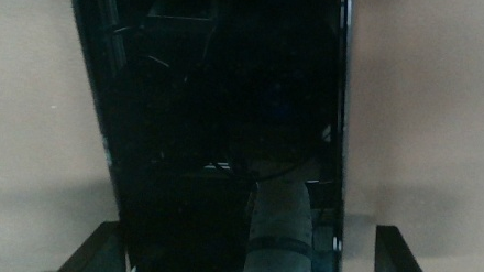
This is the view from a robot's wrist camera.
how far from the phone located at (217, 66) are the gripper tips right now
Close to 8.4 cm.
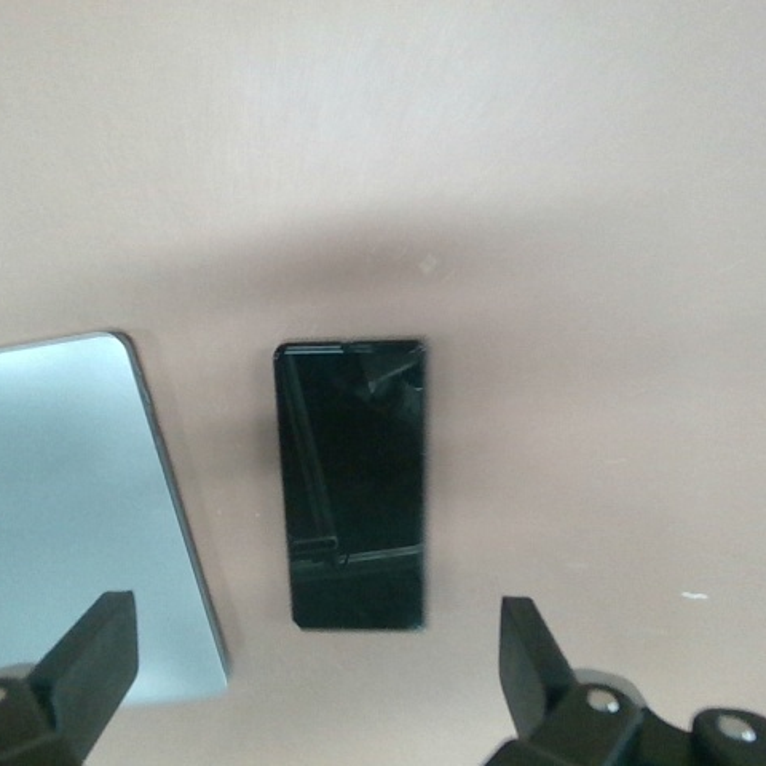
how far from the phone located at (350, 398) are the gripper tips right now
Close to 14.1 cm.
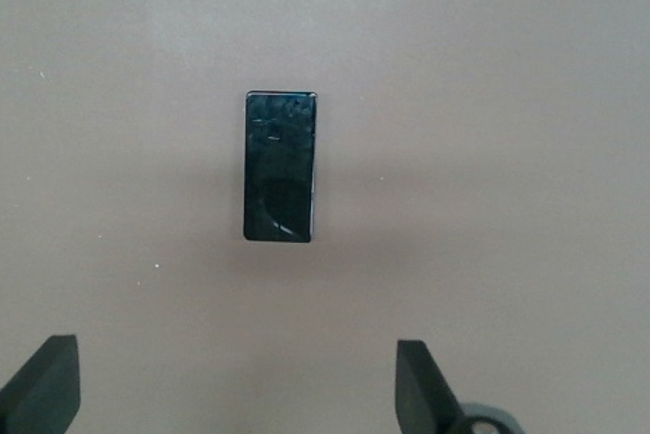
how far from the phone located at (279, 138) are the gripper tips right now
Close to 39.7 cm.
